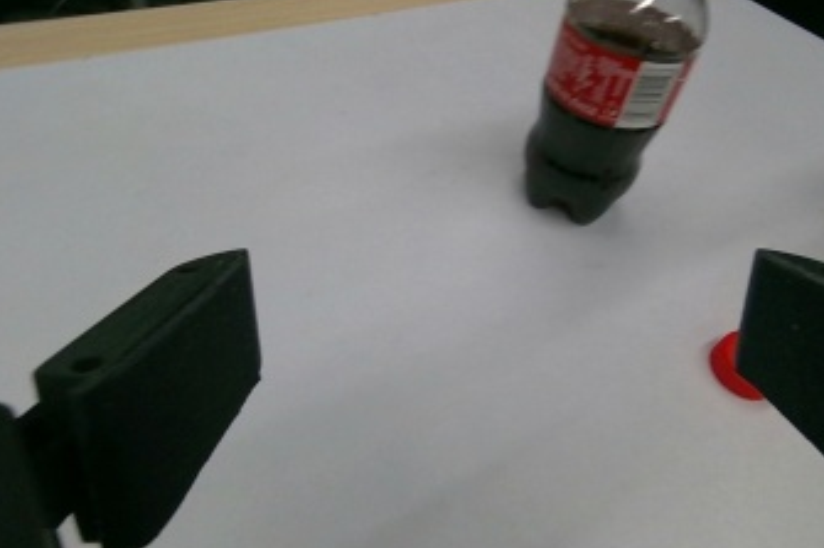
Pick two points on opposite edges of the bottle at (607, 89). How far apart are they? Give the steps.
Physical size ≈ 5.6 cm
Edges: (546, 72), (667, 107)
Size in pixels = √((667 − 546)² + (107 − 72)²) = 126 px
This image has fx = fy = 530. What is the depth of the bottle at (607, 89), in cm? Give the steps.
Distance from the camera = focal length × physical size ÷ size in pixels = 530 × 5.6 ÷ 126 = 23.6 cm
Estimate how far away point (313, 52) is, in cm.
36.1
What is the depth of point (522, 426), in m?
0.21
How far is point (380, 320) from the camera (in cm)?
22.9
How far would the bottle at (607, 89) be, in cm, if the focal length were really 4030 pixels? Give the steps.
Distance from the camera = focal length × physical size ÷ size in pixels = 4030 × 5.6 ÷ 126 = 179.1 cm
